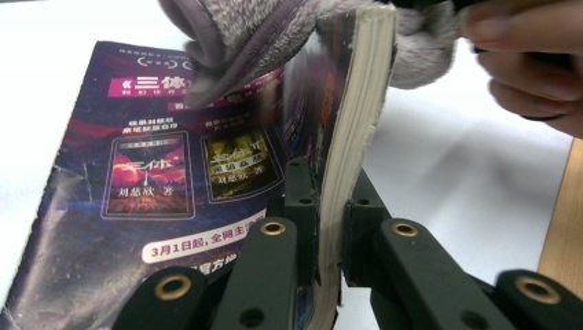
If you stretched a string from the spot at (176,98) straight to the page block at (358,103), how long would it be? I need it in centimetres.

The vector from the spot at (176,98) to the page block at (358,103) has a length of 17.9 centimeters.

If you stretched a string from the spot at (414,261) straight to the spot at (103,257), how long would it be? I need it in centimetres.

The vector from the spot at (414,261) to the spot at (103,257) has a length of 13.1 centimeters.

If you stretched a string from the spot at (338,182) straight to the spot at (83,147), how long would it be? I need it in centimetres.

The vector from the spot at (338,182) to the spot at (83,147) has a length of 17.1 centimeters.

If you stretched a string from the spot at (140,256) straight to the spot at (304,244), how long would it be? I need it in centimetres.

The vector from the spot at (140,256) to the spot at (304,244) has a length of 9.3 centimeters.

